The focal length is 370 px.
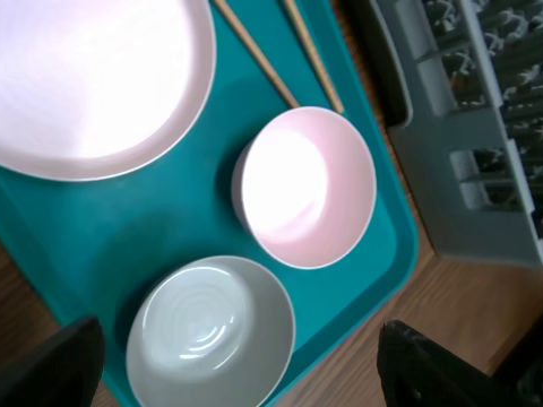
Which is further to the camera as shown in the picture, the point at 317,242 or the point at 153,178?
the point at 317,242

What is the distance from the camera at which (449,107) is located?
322 mm

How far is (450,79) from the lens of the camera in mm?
308

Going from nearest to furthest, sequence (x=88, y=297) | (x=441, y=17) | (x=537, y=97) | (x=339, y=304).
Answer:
(x=88, y=297)
(x=441, y=17)
(x=339, y=304)
(x=537, y=97)

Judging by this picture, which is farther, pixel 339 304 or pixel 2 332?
pixel 339 304

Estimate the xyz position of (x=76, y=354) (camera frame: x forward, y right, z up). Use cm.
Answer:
(7.7, -4.3, -3.3)

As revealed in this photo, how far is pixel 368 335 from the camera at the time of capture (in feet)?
1.249

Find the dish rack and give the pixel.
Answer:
[514,124]

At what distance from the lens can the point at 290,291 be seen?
327 millimetres

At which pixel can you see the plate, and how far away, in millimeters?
(50, 79), 226 millimeters

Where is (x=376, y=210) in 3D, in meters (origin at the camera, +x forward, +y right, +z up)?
(0.369, 0.102, -0.007)

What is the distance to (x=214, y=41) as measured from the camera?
263mm

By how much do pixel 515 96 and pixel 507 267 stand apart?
209mm

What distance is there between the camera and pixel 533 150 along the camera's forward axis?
451 mm

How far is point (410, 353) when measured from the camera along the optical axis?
81mm

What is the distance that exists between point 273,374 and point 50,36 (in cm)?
27.9

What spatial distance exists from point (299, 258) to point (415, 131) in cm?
16.9

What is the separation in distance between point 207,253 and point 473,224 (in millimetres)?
253

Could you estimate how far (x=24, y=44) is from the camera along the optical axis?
21.8cm
